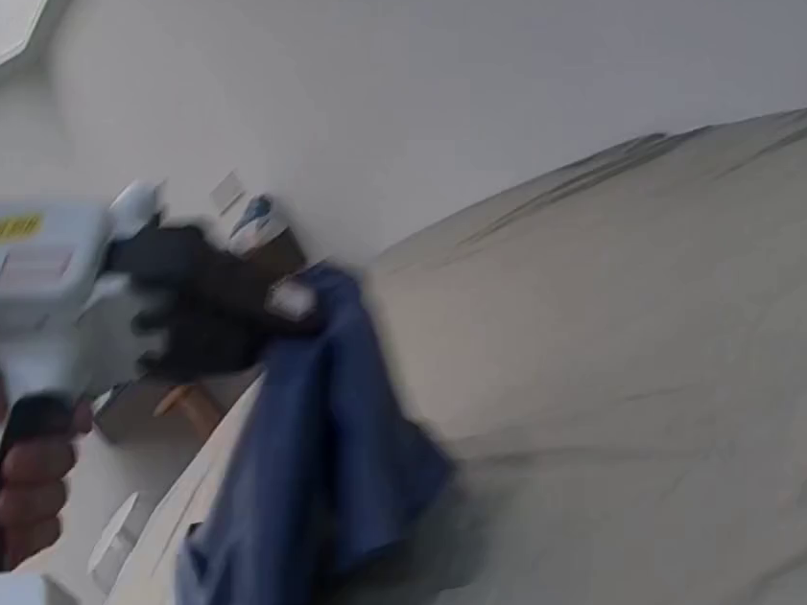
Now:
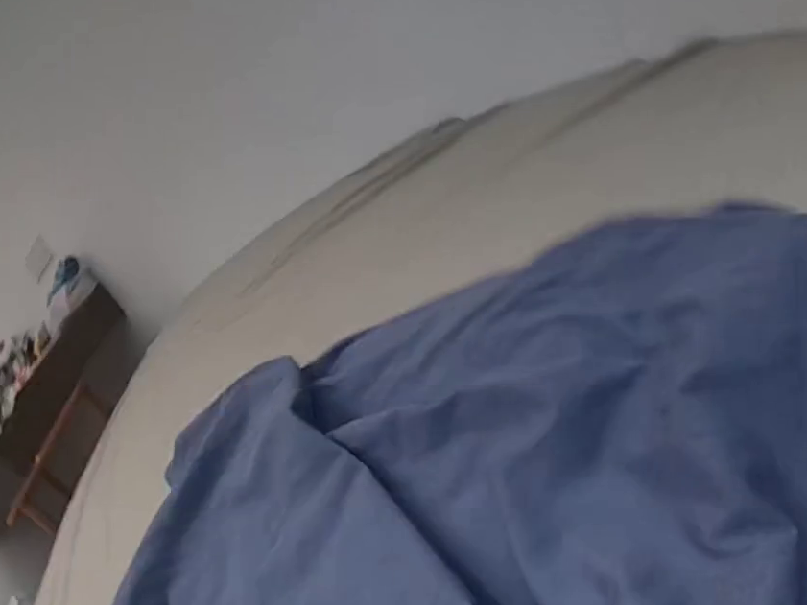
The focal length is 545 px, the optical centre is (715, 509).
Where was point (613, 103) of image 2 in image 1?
out of view
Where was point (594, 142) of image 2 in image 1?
out of view
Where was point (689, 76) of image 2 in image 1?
out of view
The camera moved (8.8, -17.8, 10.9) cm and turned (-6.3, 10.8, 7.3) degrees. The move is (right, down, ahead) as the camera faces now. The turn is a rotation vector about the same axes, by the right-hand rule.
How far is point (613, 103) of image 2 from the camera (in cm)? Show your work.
Same point in image 1: out of view, so can't triangulate
Depth ~ 65.2 cm
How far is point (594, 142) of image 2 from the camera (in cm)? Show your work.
Same point in image 1: out of view, so can't triangulate
Depth ~ 56.2 cm
